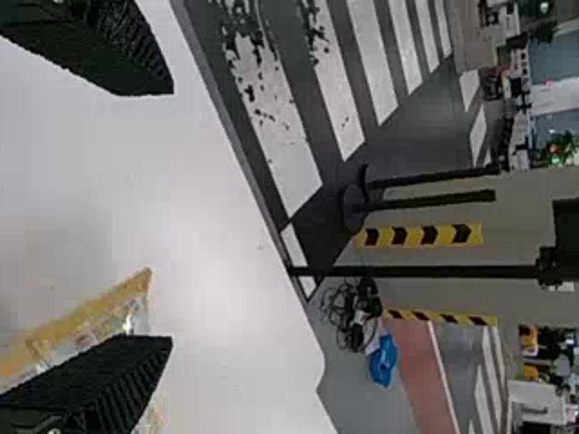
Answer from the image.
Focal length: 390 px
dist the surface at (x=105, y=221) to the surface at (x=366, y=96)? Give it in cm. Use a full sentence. The surface at (x=105, y=221) and the surface at (x=366, y=96) sit about 273 cm from each other.
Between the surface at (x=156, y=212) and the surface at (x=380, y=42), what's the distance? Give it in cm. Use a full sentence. The direct distance between the surface at (x=156, y=212) and the surface at (x=380, y=42) works out to 320 cm.
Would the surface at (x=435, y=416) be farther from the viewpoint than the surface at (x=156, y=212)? yes
